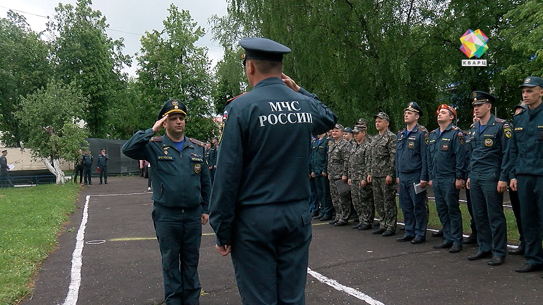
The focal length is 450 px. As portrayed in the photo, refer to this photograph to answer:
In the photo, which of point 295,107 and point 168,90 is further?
point 168,90

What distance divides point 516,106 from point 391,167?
101 inches

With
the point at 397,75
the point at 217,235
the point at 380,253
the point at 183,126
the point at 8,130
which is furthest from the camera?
the point at 8,130

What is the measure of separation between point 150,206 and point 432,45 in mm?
10763

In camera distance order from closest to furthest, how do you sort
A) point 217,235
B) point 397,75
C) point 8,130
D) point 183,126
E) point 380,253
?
point 217,235 → point 183,126 → point 380,253 → point 397,75 → point 8,130

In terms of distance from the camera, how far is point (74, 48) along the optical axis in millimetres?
38344

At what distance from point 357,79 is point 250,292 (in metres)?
13.0

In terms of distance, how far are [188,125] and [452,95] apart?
85.7ft

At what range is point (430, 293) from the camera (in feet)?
16.7

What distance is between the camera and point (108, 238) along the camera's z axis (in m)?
9.17

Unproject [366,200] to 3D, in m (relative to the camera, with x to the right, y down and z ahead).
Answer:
(1.99, 1.00, 9.48)

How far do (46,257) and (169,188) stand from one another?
13.2 ft

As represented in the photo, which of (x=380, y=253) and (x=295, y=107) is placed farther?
(x=380, y=253)

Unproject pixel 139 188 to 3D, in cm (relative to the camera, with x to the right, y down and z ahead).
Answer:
(-653, 177, 2230)

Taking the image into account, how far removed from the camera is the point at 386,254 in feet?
23.2

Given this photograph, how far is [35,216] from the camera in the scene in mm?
11742

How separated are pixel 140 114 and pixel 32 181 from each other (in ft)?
62.2

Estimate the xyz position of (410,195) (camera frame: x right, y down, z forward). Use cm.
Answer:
(251, 78, 812)

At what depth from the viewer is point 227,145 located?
107 inches

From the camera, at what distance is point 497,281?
18.0 ft

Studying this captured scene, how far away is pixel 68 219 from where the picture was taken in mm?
11961

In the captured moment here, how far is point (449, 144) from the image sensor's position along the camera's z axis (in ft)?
24.0

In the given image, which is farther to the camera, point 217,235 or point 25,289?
point 25,289
